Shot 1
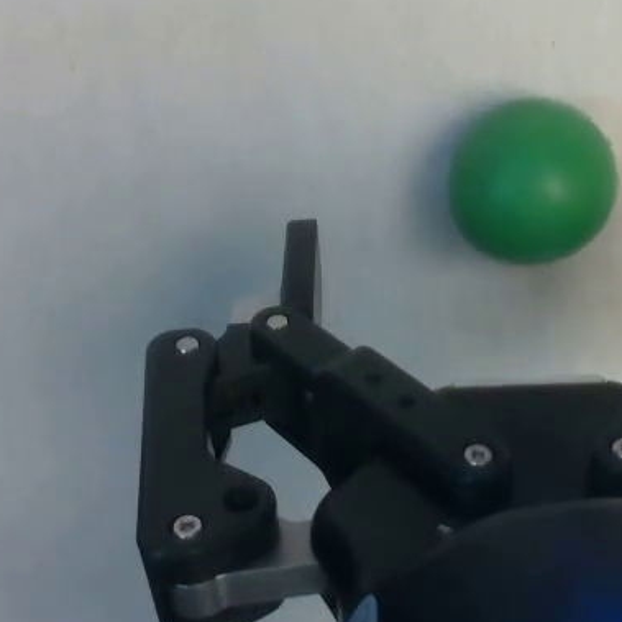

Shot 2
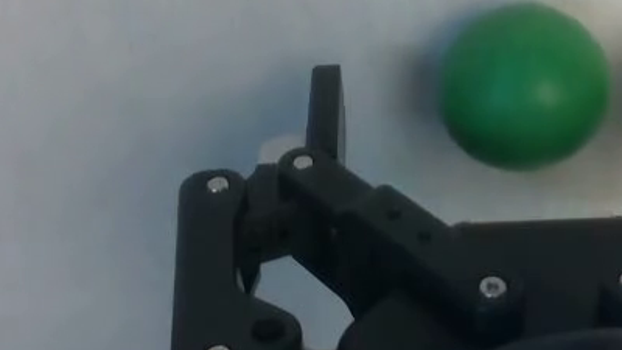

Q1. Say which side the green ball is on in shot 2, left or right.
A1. right

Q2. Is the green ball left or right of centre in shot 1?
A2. right

